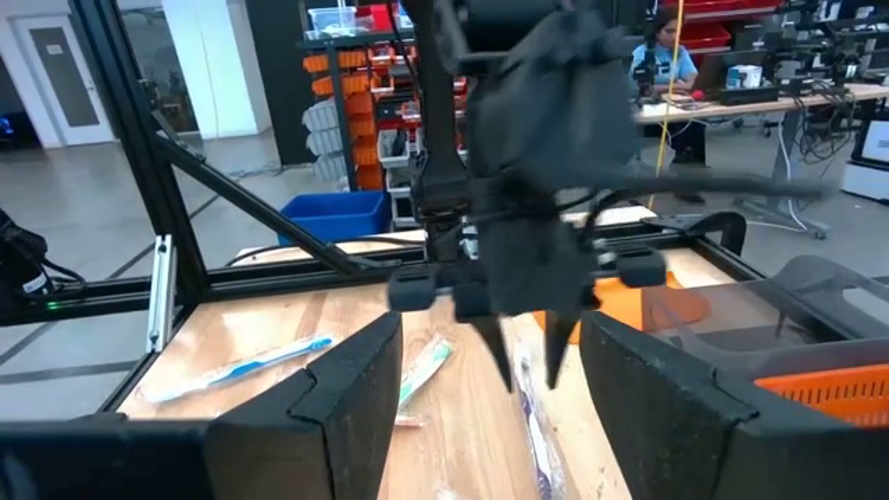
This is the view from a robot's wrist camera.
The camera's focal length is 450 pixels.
Operator: What's the horizontal offset of the orange bin at (848,393) from the tool tip in this view?
a. 0.295 m to the left
b. 0.295 m to the right
Robot: b
Operator: How far do you have to raise or lower the gripper, in its own frame, to point straight at the orange bin at (848,393)?
a. 0.164 m down
b. 0.164 m up
Robot: a
Operator: By how much should the gripper move forward to bring its tips level with the orange bin at (848,393)?
a. 0.184 m
b. 0.268 m
Robot: a
